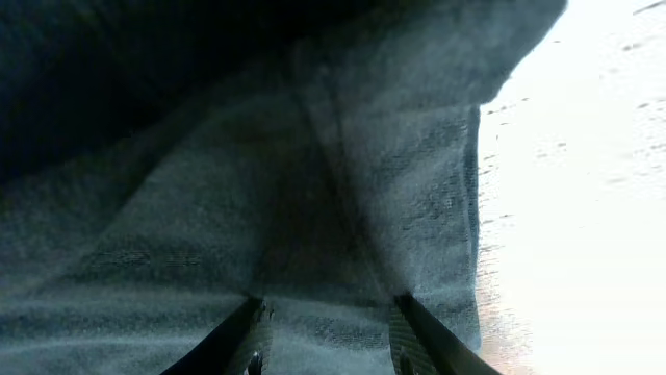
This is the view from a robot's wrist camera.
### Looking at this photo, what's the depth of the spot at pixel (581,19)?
About 4.9 centimetres.

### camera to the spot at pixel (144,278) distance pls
About 8.9 centimetres.

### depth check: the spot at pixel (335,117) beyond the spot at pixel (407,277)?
No.

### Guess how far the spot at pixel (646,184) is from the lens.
About 7.1 centimetres.

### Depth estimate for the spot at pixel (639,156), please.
About 6.6 centimetres.

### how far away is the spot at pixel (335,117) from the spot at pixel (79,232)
About 6.6 centimetres.

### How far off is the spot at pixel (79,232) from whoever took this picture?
About 7.8 centimetres.

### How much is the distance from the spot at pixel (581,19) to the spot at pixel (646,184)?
About 4.5 centimetres.

